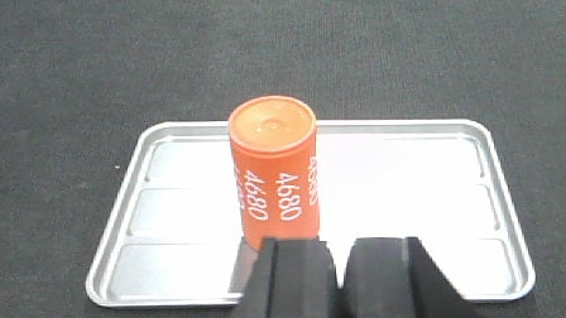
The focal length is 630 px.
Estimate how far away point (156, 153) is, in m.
0.415
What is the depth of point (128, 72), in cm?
48.8
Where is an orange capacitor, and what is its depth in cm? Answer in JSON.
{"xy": [273, 129], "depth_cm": 31.5}
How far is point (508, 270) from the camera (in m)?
0.343
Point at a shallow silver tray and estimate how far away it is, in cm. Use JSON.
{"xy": [425, 179], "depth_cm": 39.7}
